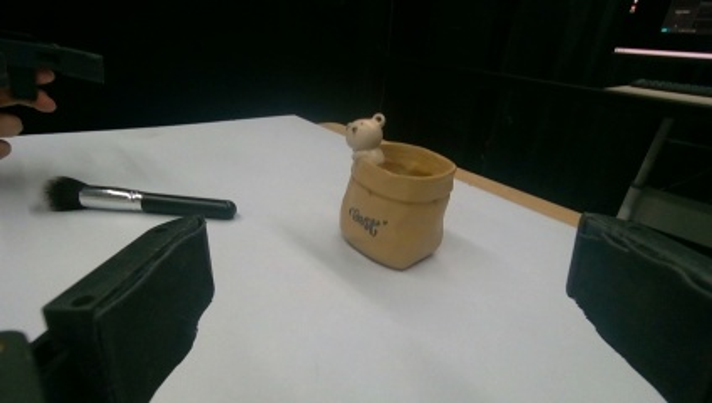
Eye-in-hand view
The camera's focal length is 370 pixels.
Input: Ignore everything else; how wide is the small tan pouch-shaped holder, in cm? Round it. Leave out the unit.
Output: 8
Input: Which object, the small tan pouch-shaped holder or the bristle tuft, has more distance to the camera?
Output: bristle tuft
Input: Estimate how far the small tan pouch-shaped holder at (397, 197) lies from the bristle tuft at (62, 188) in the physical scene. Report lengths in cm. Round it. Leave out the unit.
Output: 28
